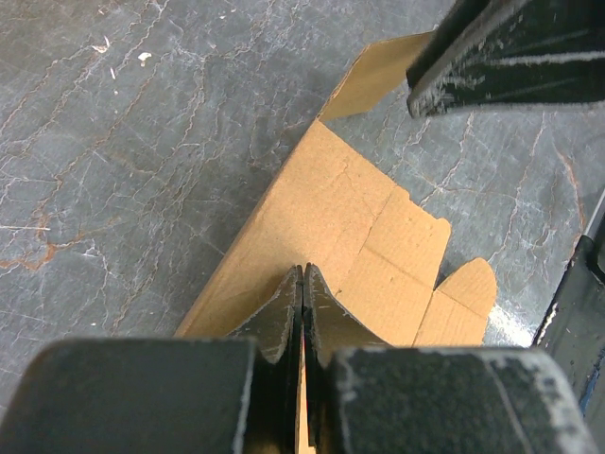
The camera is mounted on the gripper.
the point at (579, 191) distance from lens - 34.9 centimetres
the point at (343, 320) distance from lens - 9.1 centimetres
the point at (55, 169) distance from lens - 20.7 centimetres
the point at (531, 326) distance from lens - 29.6 centimetres
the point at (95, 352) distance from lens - 3.3 centimetres
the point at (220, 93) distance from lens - 24.9 centimetres
